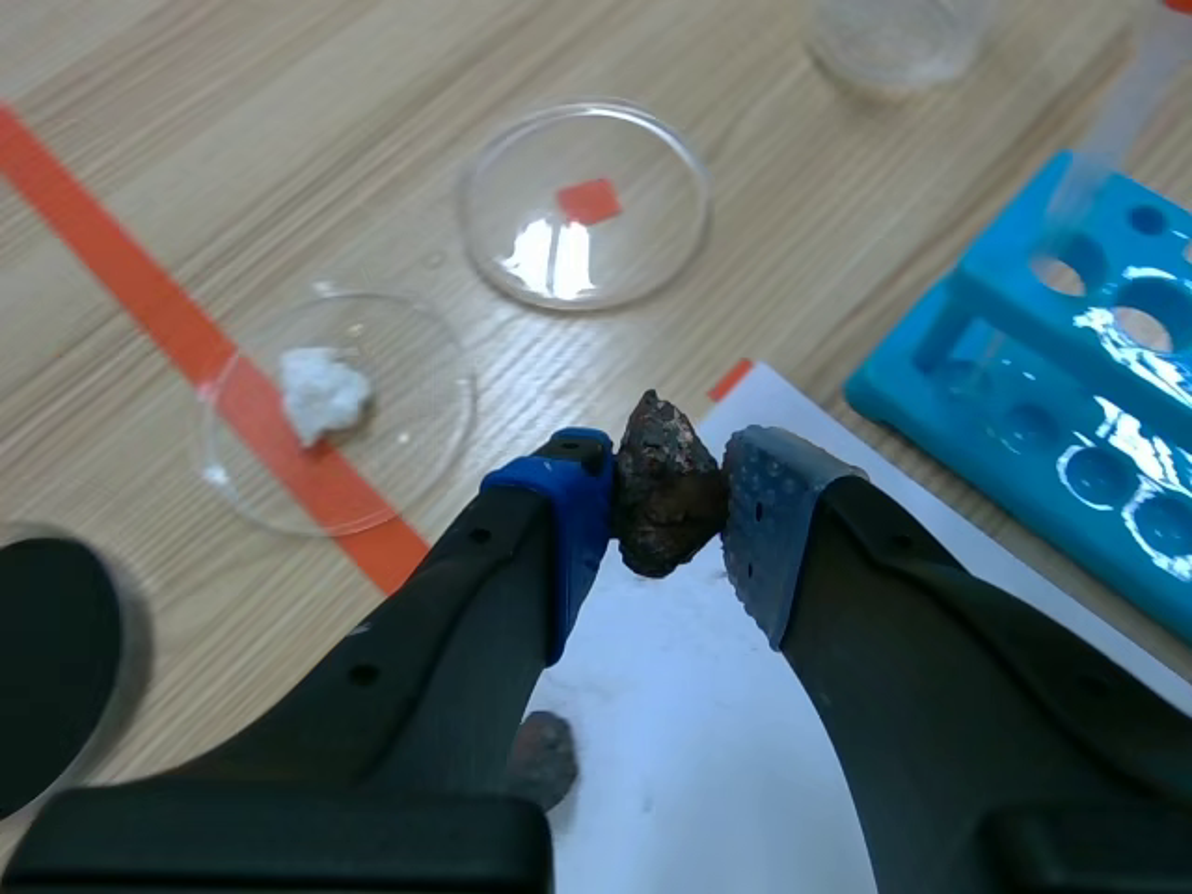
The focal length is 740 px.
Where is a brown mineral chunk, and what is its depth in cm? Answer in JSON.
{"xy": [662, 475], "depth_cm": 13.0}
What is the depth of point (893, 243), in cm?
25.7
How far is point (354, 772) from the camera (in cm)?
6.4
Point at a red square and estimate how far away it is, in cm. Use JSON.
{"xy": [587, 203], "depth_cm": 27.1}
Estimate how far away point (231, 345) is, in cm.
25.7
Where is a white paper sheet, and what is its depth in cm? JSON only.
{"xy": [717, 747], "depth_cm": 19.8}
